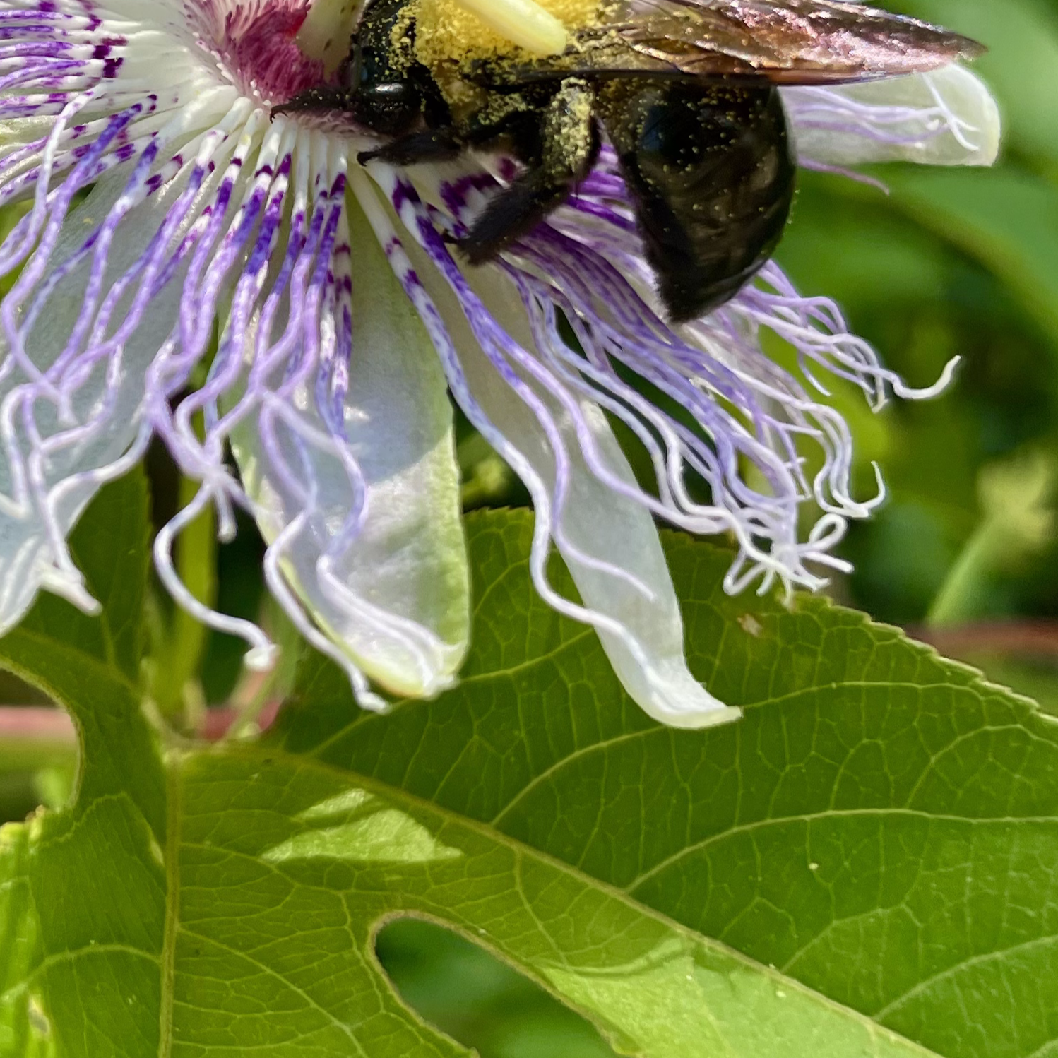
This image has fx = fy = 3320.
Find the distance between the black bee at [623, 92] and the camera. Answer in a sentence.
The camera is separated from the black bee at [623, 92] by 12.7 cm.

